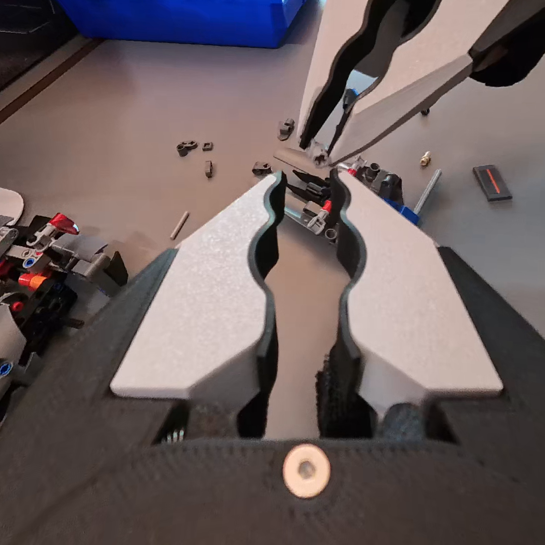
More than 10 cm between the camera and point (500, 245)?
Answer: Yes
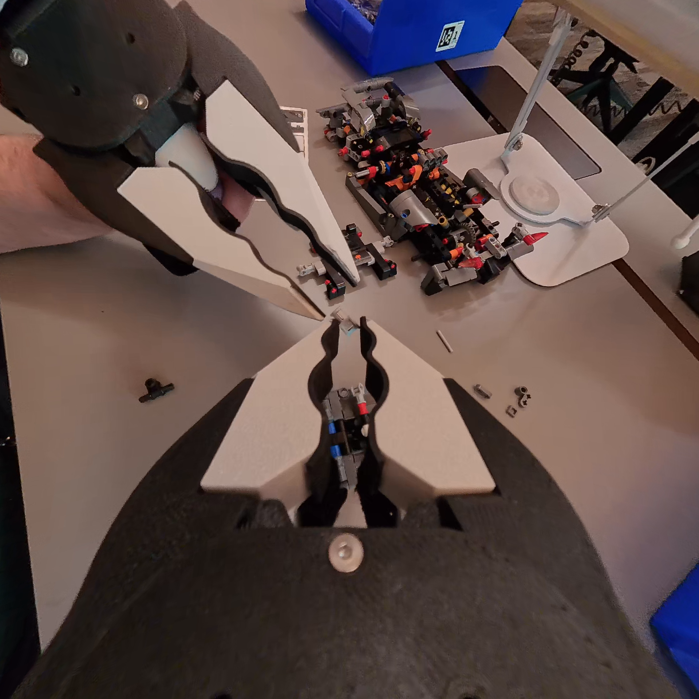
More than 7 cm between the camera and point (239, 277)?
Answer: Yes
